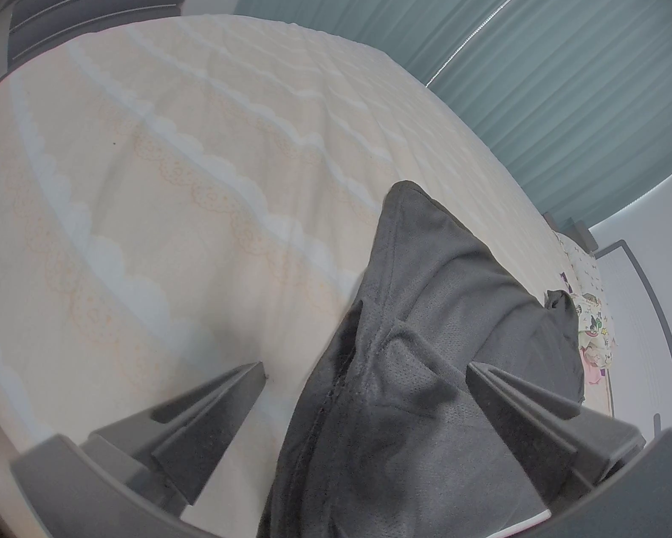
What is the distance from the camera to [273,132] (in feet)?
0.499

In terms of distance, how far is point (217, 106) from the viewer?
138 mm

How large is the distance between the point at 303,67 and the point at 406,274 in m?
0.317

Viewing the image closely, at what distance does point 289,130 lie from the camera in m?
0.161

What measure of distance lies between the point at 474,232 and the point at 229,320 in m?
0.289

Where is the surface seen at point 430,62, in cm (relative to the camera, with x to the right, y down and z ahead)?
(55.5, -130.9, 97.3)

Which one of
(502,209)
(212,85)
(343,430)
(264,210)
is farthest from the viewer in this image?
(502,209)

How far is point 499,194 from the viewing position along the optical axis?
45.4 centimetres

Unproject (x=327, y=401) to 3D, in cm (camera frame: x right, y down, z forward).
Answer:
(-0.5, 6.0, 9.1)

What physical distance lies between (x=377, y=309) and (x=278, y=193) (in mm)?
90

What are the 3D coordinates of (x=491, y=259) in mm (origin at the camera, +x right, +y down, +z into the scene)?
(171, -9, 209)

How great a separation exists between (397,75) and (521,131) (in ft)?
3.611

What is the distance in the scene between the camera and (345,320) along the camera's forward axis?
0.369ft

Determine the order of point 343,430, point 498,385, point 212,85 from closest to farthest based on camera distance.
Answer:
point 498,385 → point 343,430 → point 212,85

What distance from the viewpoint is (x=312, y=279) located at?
0.387 ft

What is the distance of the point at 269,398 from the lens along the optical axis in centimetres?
8.5

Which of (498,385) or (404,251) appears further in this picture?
(404,251)

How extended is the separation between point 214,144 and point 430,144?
0.345m

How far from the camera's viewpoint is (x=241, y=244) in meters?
0.108

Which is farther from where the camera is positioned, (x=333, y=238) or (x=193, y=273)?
(x=333, y=238)

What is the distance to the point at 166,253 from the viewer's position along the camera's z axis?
8.8 cm

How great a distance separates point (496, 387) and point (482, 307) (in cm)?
12.3

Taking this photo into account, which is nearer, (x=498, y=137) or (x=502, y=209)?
(x=502, y=209)
